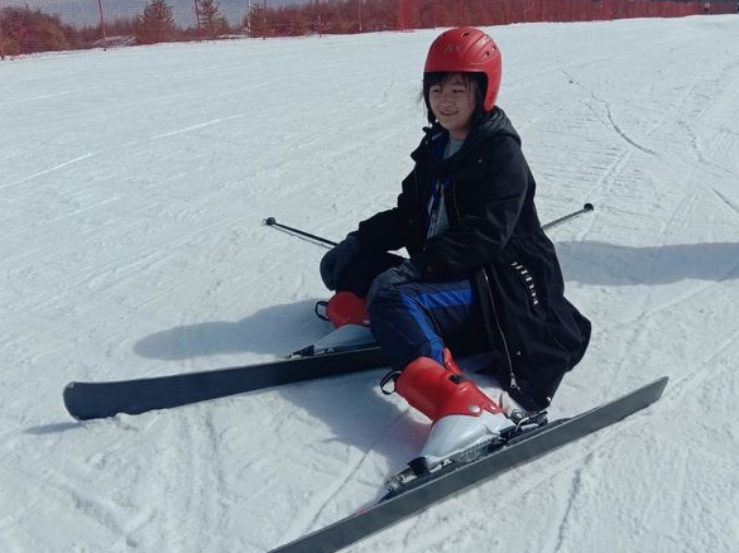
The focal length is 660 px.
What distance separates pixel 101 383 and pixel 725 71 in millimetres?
11908

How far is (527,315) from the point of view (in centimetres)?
272

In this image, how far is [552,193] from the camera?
5267 mm

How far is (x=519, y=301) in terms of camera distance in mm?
2734

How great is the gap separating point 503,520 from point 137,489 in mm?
1234

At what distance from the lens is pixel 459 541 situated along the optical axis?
204 centimetres

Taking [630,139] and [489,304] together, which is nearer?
[489,304]

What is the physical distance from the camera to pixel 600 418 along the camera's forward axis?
2489 mm

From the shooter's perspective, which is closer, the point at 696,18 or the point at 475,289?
the point at 475,289

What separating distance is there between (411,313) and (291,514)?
2.87ft

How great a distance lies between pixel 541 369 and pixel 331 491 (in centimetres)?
98

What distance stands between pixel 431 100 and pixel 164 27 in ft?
67.6

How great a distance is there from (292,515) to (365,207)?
323cm

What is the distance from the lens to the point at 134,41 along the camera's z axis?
19.7m

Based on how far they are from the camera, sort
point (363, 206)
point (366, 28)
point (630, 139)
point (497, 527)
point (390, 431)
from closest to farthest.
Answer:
point (497, 527)
point (390, 431)
point (363, 206)
point (630, 139)
point (366, 28)

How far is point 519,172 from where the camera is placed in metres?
2.72

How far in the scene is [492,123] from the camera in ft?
9.12

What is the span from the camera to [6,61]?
1475 cm

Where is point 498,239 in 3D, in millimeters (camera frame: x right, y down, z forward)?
(519, -150, 2662)

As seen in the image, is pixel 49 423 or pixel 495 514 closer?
pixel 495 514

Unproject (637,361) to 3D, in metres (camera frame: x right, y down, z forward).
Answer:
(1.22, 0.39, 3.00)

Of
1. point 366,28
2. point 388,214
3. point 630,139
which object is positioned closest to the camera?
point 388,214

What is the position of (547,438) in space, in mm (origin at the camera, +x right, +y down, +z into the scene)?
(638, 581, 2369)
